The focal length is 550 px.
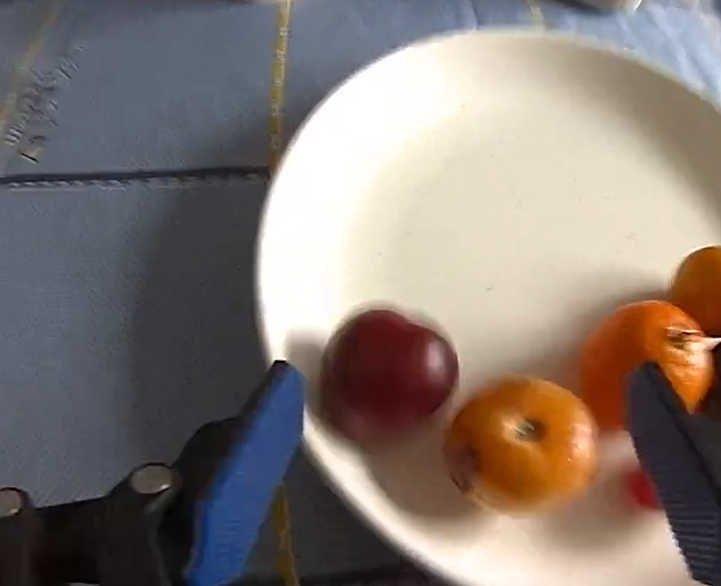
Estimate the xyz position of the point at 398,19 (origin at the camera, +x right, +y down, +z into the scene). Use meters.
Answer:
(0.018, -0.159, 0.292)

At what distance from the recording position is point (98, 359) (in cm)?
19.2

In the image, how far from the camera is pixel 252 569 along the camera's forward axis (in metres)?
0.164

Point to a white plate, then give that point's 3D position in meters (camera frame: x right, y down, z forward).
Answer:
(517, 144), at (0.072, -0.069, 0.240)

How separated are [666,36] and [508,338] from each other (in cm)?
27.2

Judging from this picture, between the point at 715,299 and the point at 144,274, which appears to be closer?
the point at 715,299

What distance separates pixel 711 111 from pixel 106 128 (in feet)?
1.003

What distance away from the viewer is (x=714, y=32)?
0.321 meters

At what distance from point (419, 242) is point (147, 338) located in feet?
0.368

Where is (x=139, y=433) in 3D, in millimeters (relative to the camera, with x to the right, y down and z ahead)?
(-80, 51, 181)

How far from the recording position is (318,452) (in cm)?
14.7

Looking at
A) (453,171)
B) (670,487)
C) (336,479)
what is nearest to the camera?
(670,487)

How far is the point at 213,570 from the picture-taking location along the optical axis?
0.241 ft

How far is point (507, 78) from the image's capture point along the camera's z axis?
24.0cm

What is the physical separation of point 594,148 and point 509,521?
0.180 m

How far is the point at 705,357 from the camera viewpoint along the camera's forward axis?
0.519 ft

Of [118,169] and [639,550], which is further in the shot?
[118,169]

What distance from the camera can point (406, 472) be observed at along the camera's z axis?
0.161 m

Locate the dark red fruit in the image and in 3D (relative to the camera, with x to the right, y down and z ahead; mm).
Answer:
(388,373), at (7, 22, 151)
